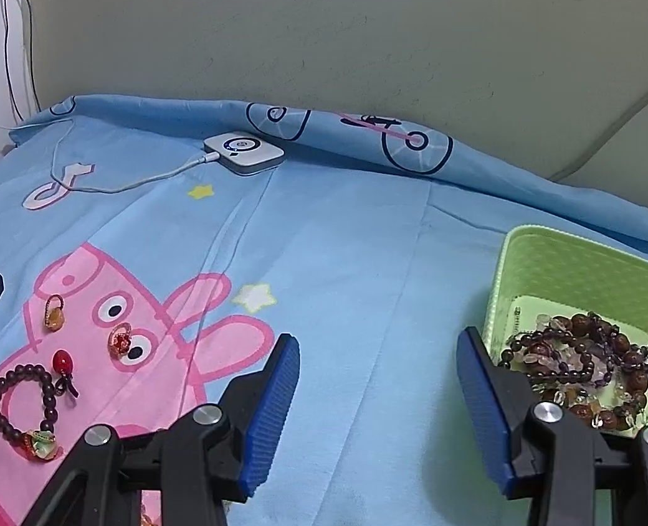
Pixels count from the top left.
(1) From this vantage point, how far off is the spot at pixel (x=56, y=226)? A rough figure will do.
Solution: about 0.32 metres
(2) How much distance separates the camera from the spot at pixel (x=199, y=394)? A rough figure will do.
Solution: about 0.20 metres
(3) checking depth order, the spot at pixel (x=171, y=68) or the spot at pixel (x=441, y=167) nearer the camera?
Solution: the spot at pixel (x=441, y=167)
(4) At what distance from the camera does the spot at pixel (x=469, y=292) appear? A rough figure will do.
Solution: about 0.26 metres
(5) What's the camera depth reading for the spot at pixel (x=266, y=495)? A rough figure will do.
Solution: about 0.16 metres
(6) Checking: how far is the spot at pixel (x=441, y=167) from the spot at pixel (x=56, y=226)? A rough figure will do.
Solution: about 0.39 metres
